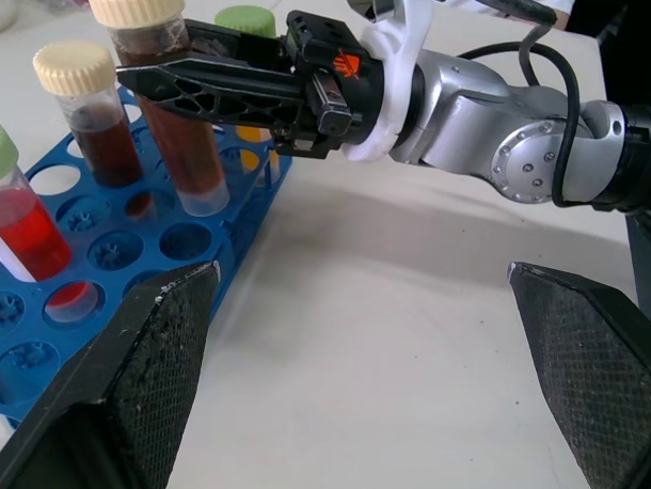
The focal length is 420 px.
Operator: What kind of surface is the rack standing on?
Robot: A white tabletop
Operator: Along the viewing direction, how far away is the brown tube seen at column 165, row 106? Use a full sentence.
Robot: The brown tube seen at column 165, row 106 is at a depth of 6.9 inches.
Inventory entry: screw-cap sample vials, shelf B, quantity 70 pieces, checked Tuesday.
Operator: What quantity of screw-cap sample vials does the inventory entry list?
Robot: 70 pieces
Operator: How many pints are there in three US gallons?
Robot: There are 24 pints in three US gallons.
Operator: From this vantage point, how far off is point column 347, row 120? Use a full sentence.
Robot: The distance from the camera to point column 347, row 120 is 6.9 inches.
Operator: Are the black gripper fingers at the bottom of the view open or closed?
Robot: They are open, with a wide gap between them.
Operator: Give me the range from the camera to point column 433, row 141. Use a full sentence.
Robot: From the look of it, point column 433, row 141 is 8.6 inches from the camera.
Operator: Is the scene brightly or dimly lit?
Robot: The scene is brightly lit, with soft shadows on the table.
